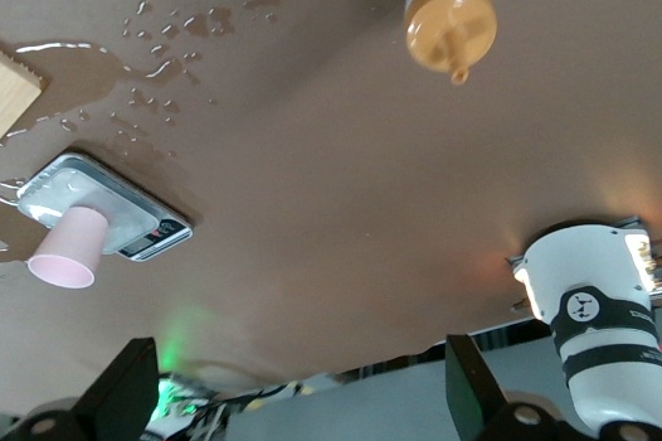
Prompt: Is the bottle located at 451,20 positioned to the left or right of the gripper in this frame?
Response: right

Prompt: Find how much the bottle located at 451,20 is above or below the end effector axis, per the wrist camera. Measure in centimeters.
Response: up by 12.8 cm

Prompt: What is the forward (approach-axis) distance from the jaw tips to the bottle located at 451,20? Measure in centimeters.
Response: 13.2 cm

